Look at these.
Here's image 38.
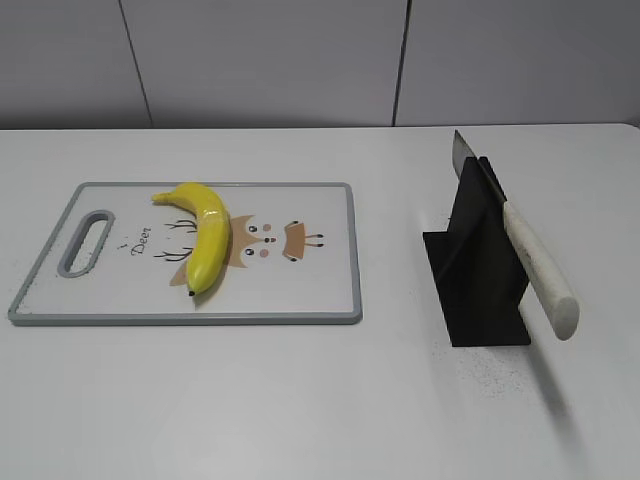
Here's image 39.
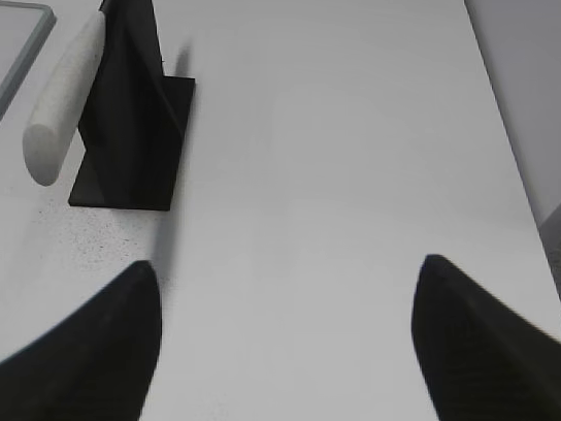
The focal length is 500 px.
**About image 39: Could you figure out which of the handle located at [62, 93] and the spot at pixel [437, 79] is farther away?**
The spot at pixel [437, 79].

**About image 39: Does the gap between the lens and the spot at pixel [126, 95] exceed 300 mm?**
Yes.

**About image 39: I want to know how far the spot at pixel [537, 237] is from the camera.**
414 mm.

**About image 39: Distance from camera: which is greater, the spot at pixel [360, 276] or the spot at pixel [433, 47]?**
The spot at pixel [433, 47].

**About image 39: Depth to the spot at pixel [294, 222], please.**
410 mm.

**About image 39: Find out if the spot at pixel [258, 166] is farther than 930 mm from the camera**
No.

